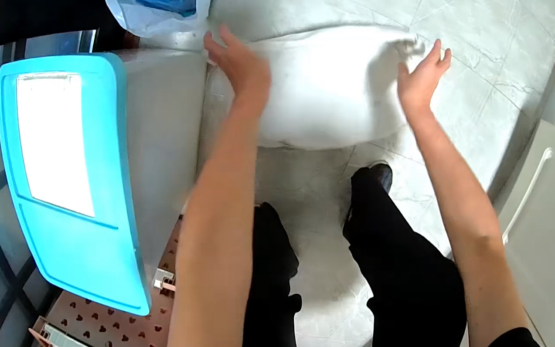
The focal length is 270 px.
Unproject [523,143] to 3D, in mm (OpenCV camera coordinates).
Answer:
(796, -122, 594)

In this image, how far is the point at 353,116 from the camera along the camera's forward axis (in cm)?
57.8

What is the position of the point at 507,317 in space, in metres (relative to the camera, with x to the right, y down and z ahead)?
(0.229, 0.144, 0.163)

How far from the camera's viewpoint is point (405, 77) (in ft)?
1.27

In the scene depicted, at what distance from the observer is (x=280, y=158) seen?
0.67 m

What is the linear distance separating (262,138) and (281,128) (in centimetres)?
4.9

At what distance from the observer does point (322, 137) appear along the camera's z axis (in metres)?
0.61

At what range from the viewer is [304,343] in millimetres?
1077

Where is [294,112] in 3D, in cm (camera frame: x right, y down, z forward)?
(3.5, -13.5, 58.1)

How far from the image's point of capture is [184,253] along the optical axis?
0.25 metres

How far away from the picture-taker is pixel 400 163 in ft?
2.13

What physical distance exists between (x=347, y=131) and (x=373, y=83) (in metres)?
0.13

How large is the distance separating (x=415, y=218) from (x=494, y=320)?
58.9 centimetres

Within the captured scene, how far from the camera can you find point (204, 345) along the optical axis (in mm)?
178

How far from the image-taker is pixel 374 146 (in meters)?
0.64
